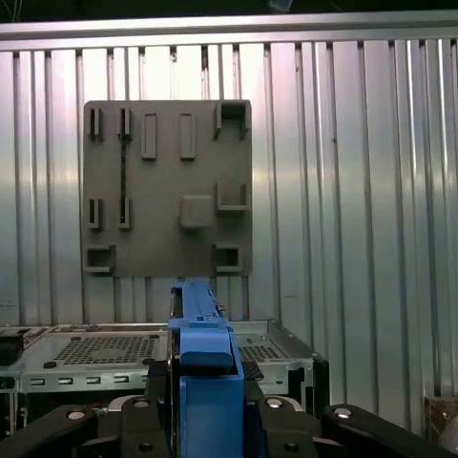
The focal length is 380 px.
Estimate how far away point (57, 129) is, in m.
0.478
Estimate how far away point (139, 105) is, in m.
0.472
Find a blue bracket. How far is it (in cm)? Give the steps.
Location: (211, 393)
Opposite edges: (182, 372), (241, 367)
Size in the image = √((241 - 182)² + (372 - 367)²) = 59 px
True size ≈ 2.0 cm
Depth = focal length · true size / size in the image = 380 · 2.0 / 59 = 12.9 cm
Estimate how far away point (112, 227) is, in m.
0.468
